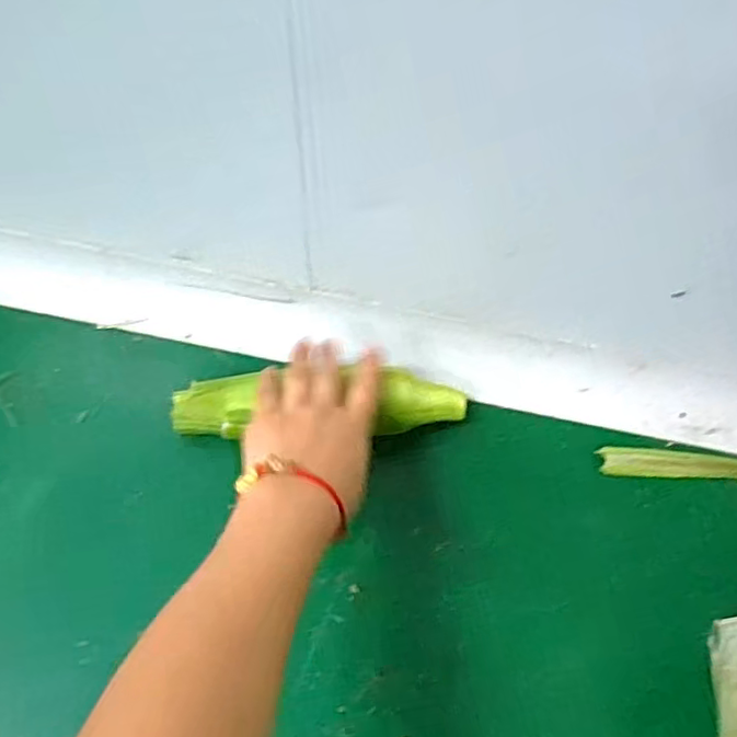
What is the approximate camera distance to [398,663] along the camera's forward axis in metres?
0.47

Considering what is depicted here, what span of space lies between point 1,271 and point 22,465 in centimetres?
18.0

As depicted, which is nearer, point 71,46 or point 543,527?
point 543,527

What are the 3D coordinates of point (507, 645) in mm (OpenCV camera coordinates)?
(103, 205, 483)

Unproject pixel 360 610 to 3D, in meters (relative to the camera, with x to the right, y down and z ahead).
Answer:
(-0.005, 0.176, 0.476)

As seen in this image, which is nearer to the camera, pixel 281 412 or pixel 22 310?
pixel 281 412

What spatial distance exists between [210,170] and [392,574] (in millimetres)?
394

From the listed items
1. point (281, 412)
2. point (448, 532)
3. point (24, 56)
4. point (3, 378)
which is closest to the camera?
point (281, 412)

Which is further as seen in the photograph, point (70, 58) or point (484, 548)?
point (70, 58)

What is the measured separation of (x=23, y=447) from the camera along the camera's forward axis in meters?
0.53

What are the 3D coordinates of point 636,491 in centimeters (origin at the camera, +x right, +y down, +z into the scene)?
(22.2, 10.2, 54.5)

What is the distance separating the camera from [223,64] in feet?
2.06

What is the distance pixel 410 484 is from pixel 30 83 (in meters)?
0.49

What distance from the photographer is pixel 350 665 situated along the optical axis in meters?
0.46

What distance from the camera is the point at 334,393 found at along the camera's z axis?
0.46 meters

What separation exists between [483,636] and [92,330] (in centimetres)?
40.7

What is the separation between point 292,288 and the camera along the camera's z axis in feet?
1.80

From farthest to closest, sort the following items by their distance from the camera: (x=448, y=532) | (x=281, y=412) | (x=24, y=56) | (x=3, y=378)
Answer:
(x=24, y=56) → (x=3, y=378) → (x=448, y=532) → (x=281, y=412)

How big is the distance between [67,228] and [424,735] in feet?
1.68

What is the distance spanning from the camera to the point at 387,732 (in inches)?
17.48

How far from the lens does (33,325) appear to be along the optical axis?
0.58m

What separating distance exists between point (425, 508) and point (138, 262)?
33.4 centimetres

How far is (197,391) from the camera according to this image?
513 mm
